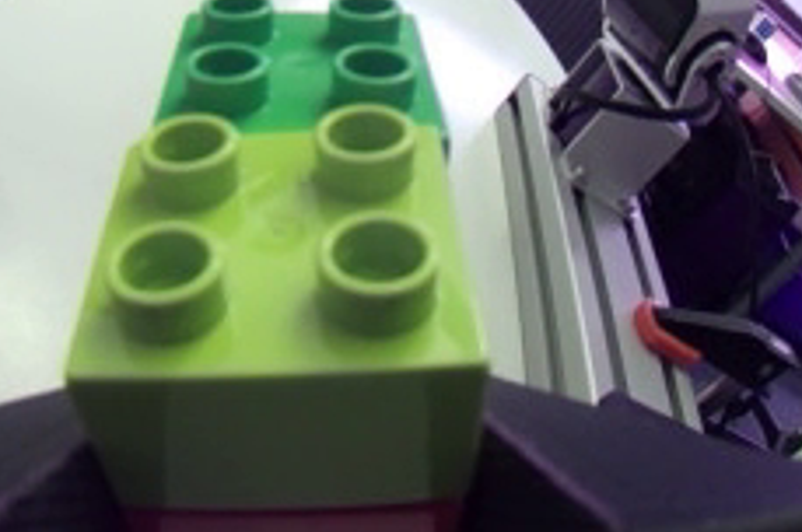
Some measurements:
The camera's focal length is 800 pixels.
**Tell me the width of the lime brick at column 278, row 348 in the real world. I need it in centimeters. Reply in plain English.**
The span of the lime brick at column 278, row 348 from edge to edge is 3.5cm.

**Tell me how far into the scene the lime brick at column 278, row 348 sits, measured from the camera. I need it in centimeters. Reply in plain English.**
The picture puts the lime brick at column 278, row 348 at a depth of 6.6cm.

